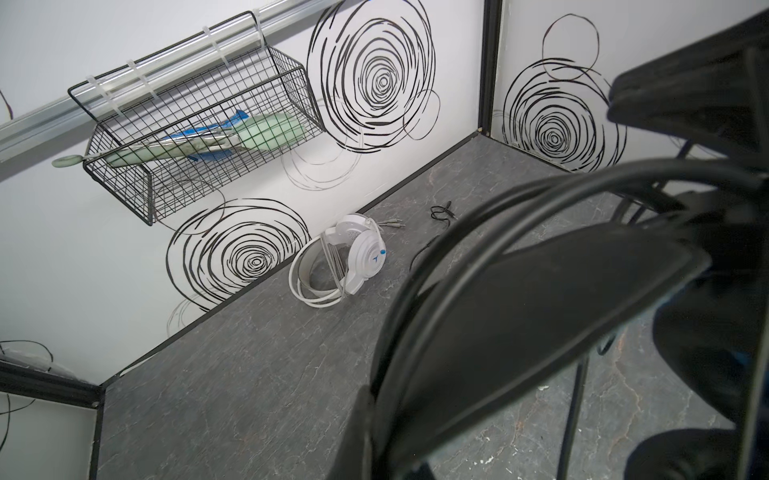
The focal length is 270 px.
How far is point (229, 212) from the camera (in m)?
0.59
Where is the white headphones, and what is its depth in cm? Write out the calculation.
Location: (356, 232)
Endpoints: (318, 236), (358, 290)
Span in the image = sqrt((358 - 318)**2 + (290 - 236)**2) = 67 px
Actual span ~ 15.2 cm
Distance = focal length * actual span / span in the image = 270 * 15.2 / 67 = 61.3 cm
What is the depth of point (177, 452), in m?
0.47
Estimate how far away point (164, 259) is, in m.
0.56
